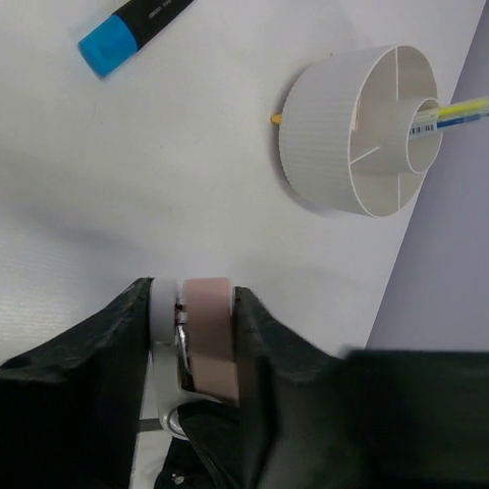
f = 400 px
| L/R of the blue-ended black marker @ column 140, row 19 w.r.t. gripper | left |
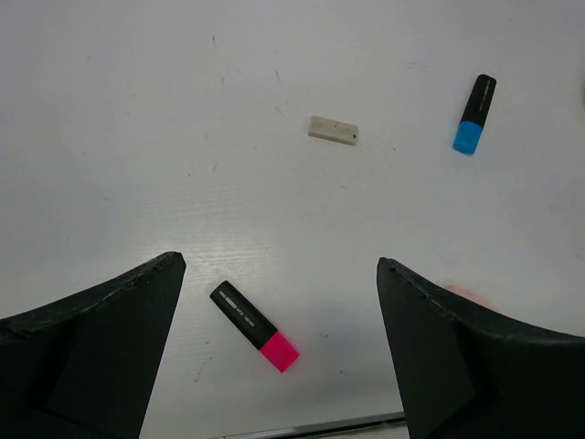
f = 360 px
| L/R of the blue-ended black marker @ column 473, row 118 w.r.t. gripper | right |
